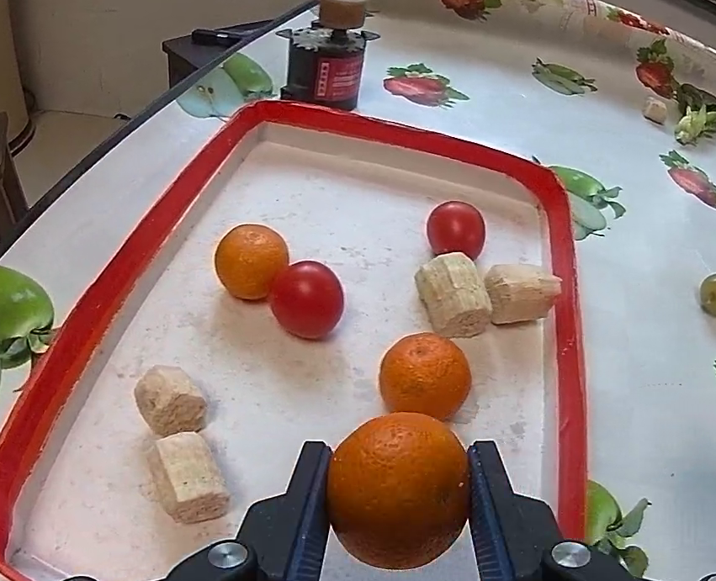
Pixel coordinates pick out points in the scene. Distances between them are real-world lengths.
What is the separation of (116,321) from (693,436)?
0.284 metres

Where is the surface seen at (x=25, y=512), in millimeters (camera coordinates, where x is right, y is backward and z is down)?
(-128, -154, 81)

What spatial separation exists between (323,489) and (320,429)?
0.096 m

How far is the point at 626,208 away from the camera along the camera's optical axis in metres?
0.345

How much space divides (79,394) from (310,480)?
0.138 metres

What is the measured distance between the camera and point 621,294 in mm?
279

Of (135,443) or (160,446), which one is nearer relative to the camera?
(160,446)

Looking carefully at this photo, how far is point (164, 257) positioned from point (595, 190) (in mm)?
299

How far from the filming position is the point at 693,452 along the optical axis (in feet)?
0.684

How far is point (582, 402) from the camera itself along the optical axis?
190 millimetres

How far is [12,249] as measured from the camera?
0.218 m

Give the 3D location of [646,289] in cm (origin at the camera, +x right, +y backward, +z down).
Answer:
(17.8, -28.6, -0.3)

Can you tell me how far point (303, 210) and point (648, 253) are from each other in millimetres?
228

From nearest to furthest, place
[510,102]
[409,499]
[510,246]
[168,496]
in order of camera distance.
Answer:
[409,499] → [168,496] → [510,246] → [510,102]

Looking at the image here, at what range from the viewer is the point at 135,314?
0.228m

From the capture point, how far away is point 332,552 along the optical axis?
0.166 metres

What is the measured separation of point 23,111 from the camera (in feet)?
5.279

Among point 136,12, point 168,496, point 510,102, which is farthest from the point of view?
point 136,12

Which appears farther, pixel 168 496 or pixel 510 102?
pixel 510 102

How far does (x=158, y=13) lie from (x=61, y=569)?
1715mm

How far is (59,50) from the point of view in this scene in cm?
157.5

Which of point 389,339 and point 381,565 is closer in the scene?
point 381,565

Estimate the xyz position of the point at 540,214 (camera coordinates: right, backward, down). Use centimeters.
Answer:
(11.7, -31.8, -5.0)
